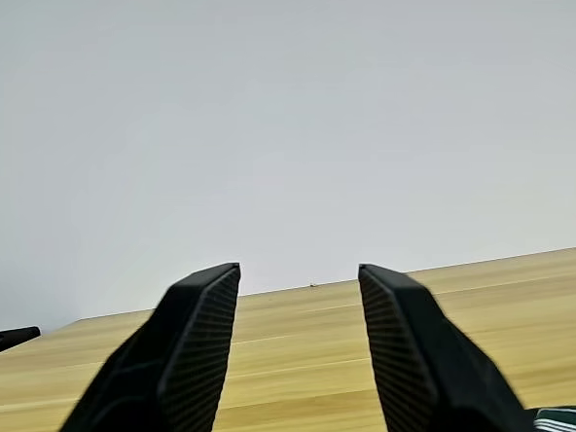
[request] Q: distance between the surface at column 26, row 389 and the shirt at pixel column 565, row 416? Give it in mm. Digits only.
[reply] 666
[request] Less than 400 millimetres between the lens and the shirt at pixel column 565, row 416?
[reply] Yes
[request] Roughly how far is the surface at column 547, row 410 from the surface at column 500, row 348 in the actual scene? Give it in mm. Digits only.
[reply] 132
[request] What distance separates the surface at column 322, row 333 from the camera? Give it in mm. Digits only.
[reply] 492
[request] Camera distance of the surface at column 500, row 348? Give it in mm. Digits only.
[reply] 358
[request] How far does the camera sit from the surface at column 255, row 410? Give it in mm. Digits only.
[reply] 302
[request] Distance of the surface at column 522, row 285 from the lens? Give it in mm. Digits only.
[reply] 579
